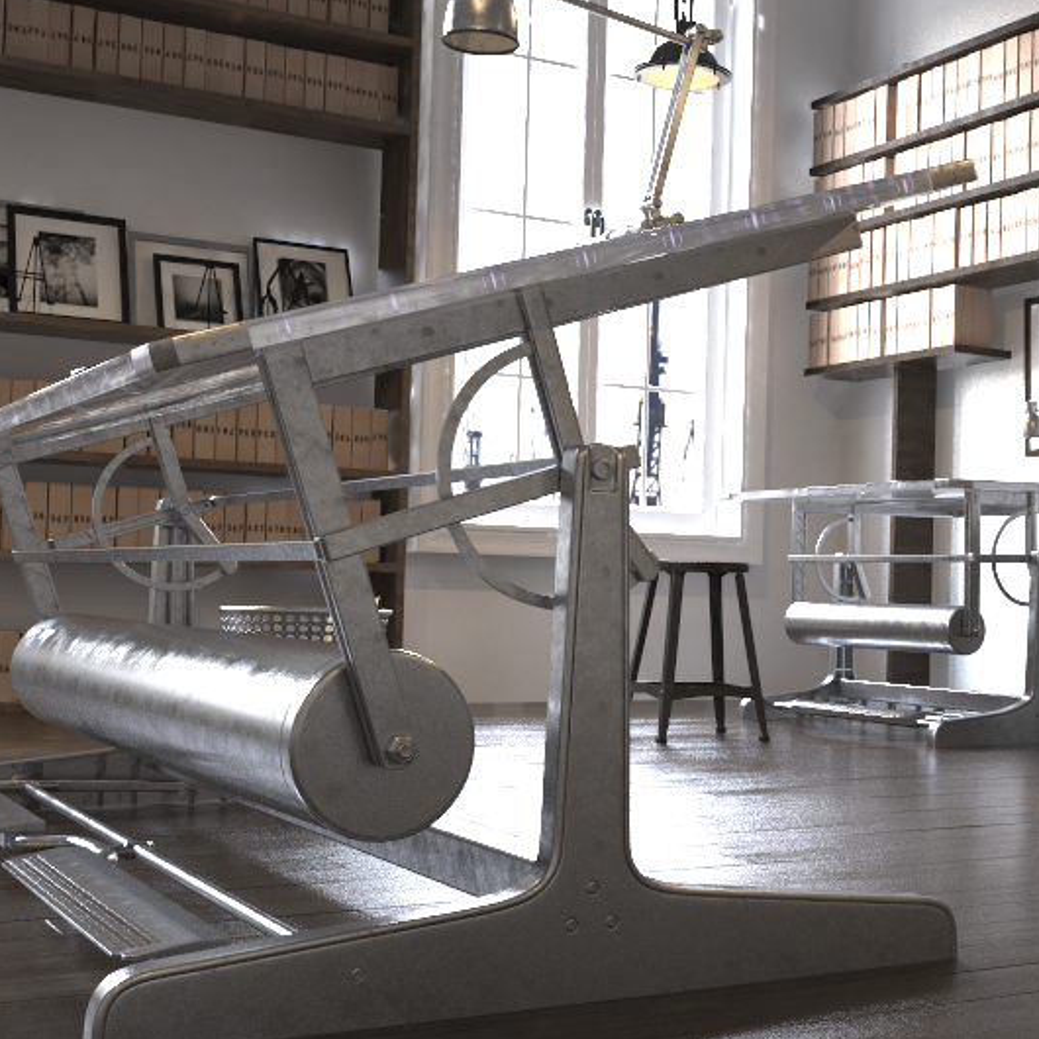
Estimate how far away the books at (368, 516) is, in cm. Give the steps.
Opposite edges: (371, 498), (371, 564)
Actual size ≈ 23.6 cm
Size in pixels = 564 - 498 = 66 px
Focal length ≈ 1740 px
Distance from the camera = focal length * actual size / size in pixels = 1740 * 23.6 / 66 = 622.2 cm
